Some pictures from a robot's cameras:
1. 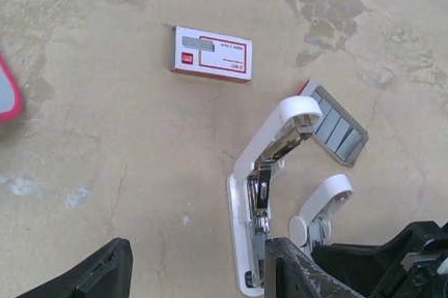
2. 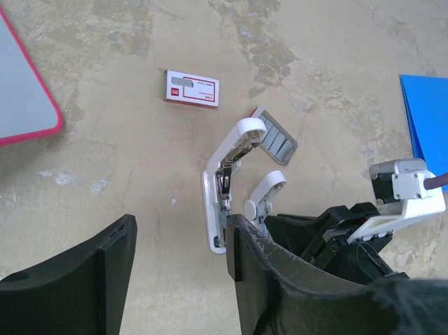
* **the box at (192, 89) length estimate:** 2.7 in.
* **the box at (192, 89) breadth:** 1.5 in.
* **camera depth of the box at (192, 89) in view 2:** 14.6 in.
